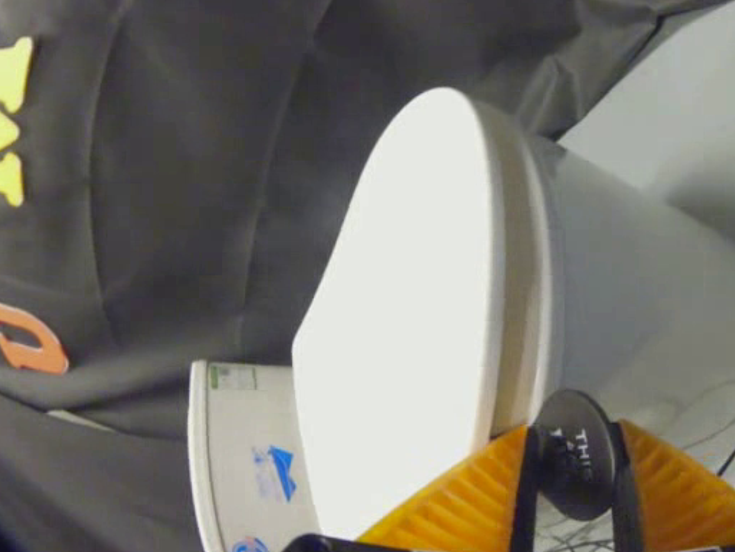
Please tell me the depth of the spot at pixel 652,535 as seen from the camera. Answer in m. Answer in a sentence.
The distance from the camera to the spot at pixel 652,535 is 0.065m.
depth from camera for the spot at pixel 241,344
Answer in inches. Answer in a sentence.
Along the camera's viewing axis, the spot at pixel 241,344 is 41.7in out.
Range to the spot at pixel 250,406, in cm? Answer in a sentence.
The estimated depth of the spot at pixel 250,406 from the camera is 59.6cm.
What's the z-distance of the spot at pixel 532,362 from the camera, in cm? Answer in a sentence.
The camera is separated from the spot at pixel 532,362 by 15.1cm.
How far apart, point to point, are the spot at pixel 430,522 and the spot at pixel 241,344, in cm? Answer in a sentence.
The actual distance between the spot at pixel 430,522 and the spot at pixel 241,344 is close to 102.8cm.
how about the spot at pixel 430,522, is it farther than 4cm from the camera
yes
